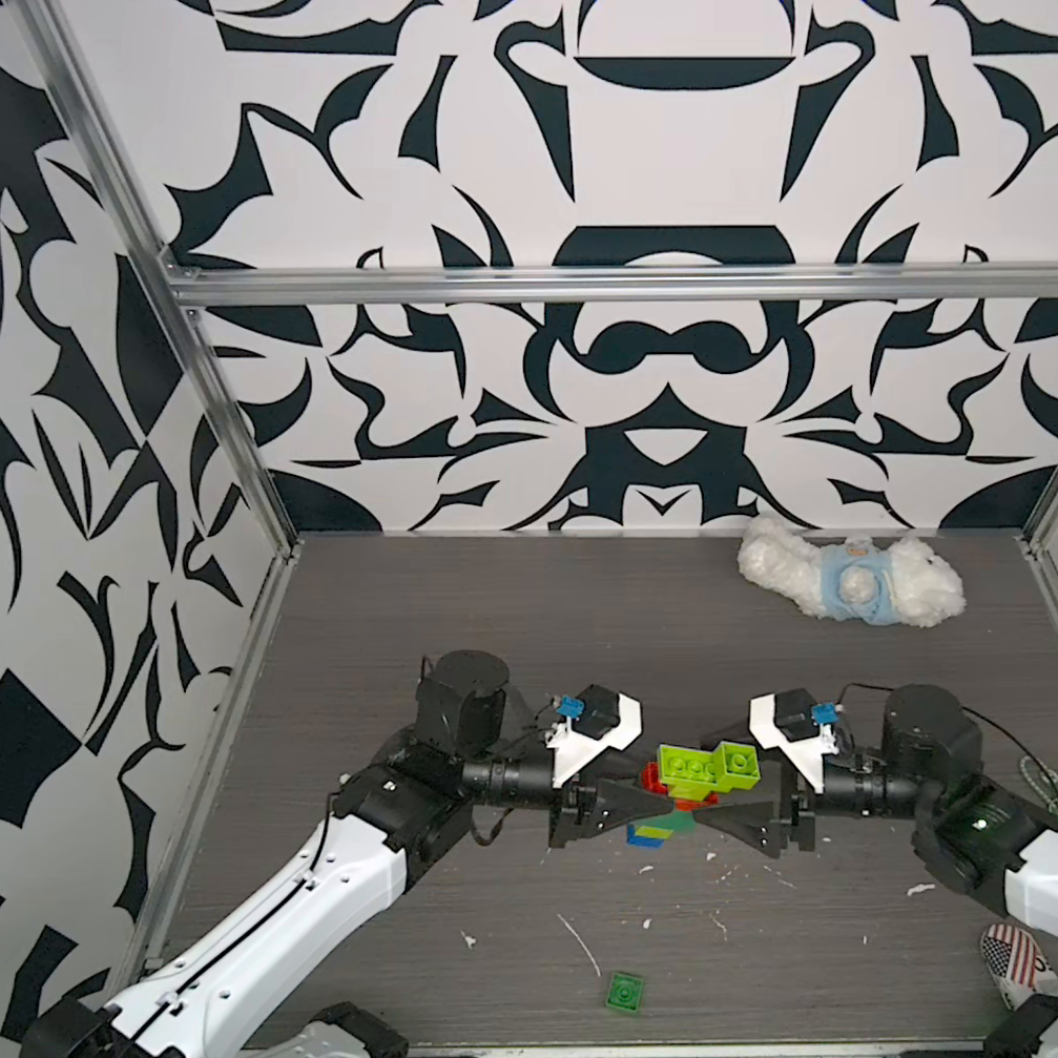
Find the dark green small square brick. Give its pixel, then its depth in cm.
(625, 991), 80.2 cm
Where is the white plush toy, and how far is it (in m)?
(855, 580), 1.012 m
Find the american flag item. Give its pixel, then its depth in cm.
(1014, 960), 81.0 cm
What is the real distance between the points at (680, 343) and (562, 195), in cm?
23.4
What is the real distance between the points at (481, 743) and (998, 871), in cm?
38.9
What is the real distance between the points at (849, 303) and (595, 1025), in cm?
88.0
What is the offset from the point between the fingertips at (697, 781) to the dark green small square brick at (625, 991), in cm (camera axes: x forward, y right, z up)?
10.9, -6.3, -23.4
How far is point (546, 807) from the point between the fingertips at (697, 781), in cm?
13.4
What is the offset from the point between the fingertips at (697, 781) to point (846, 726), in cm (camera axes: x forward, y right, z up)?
-7.6, 10.9, 5.8
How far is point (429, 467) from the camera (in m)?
1.174
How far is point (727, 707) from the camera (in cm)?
62.3
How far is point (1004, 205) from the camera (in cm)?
89.5
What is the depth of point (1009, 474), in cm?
119.8
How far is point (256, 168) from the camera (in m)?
0.852
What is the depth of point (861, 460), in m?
1.176
